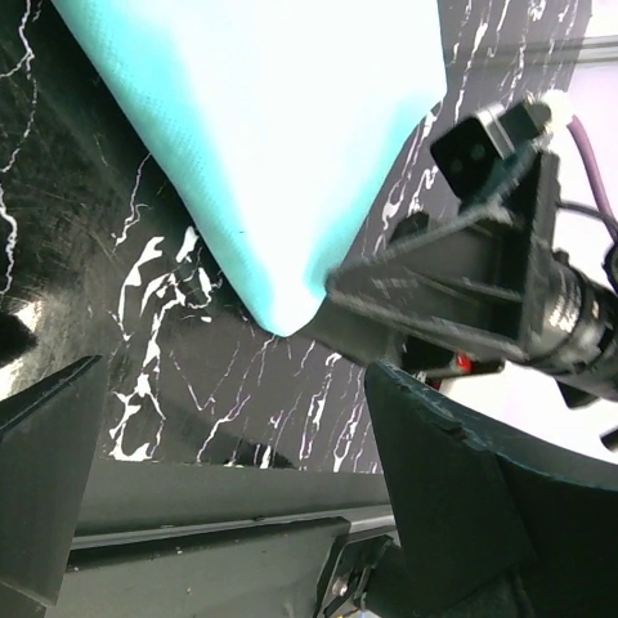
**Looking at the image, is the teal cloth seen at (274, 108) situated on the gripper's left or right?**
right

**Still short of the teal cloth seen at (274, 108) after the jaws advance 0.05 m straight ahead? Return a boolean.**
true

